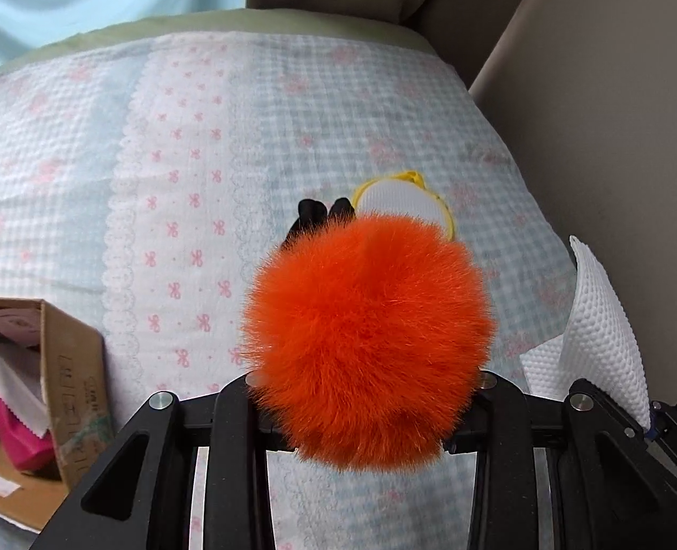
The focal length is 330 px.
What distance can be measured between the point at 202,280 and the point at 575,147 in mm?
628

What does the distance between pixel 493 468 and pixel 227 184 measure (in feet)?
1.099

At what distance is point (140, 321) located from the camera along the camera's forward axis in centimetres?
25.9

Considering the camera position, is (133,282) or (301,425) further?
(133,282)

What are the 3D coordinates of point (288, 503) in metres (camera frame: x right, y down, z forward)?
(-0.046, 0.193, 0.226)

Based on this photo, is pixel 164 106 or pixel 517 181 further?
pixel 517 181

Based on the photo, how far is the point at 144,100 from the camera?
13.24 inches

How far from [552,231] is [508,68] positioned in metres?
0.442

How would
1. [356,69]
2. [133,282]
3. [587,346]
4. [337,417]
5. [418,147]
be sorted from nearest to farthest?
[337,417], [587,346], [133,282], [418,147], [356,69]

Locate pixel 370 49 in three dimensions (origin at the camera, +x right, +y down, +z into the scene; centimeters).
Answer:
(4.5, -37.2, 45.3)

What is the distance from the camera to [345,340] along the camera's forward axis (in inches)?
2.74

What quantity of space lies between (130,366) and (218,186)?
0.199m

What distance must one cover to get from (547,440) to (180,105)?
457 millimetres

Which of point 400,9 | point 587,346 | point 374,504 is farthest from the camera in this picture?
point 400,9

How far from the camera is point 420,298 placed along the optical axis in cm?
7.4

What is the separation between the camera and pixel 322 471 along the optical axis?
244 mm

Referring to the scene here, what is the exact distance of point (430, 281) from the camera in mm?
77

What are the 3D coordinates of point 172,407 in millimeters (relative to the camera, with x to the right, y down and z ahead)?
(-43, 35, 72)

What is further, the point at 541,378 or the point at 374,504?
the point at 374,504

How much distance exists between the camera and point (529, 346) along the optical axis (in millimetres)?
316

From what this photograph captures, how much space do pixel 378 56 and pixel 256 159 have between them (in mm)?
296

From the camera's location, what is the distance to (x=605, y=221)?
0.431 meters

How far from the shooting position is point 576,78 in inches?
15.85
